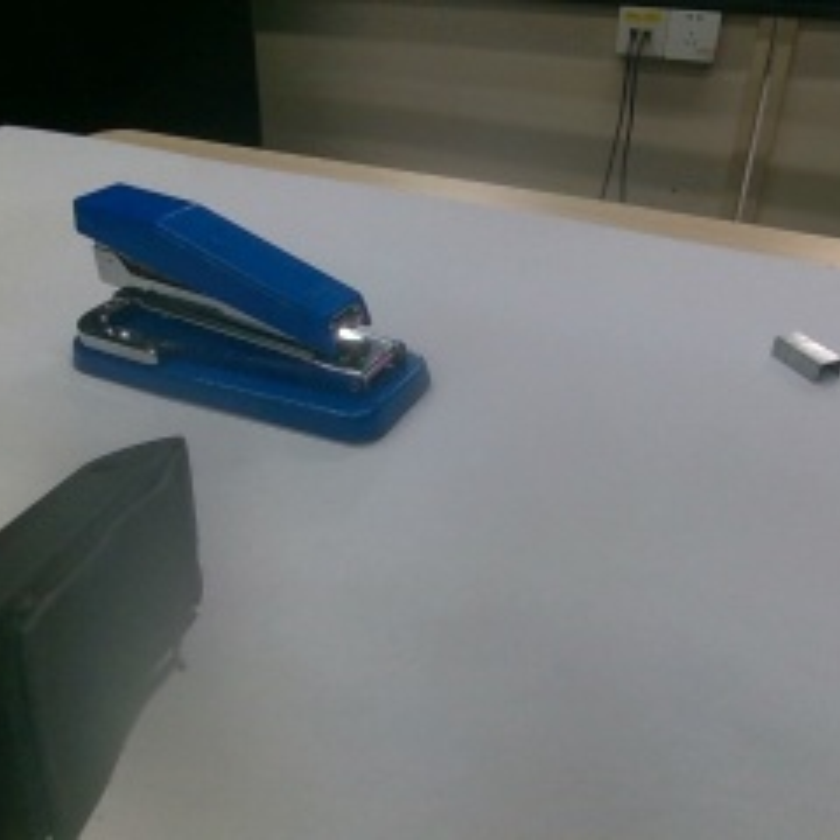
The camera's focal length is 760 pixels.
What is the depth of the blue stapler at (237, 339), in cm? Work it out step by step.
Actual size ≈ 5.9 cm
Edges: (219, 406), (265, 241)
Size in the image = √((265 − 219)² + (406 − 241)²) = 171 px
Distance from the camera = focal length × actual size / size in the image = 760 × 5.9 / 171 = 26.2 cm
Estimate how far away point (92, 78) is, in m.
0.999
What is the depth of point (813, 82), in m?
1.278
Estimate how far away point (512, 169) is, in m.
1.523
